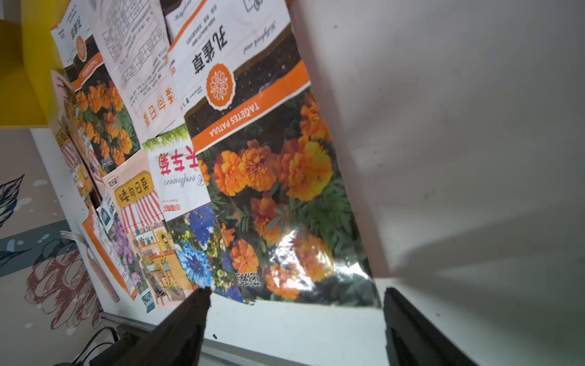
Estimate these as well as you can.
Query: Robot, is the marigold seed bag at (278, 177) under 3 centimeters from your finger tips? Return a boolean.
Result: false
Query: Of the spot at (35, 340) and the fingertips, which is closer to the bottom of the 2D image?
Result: the spot at (35, 340)
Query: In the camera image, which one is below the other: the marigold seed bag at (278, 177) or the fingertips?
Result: the fingertips
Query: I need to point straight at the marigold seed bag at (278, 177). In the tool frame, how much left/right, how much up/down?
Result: 1.0 centimeters to the left, 3.8 centimeters up
